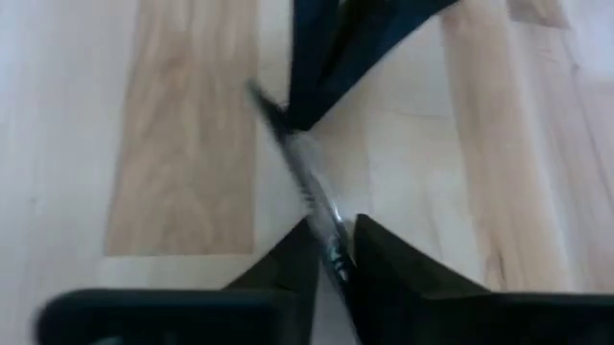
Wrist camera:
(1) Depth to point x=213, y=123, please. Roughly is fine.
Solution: 9 centimetres
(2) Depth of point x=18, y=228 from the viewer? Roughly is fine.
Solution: 7 centimetres
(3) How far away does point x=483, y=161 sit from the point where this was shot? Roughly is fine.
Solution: 10 centimetres
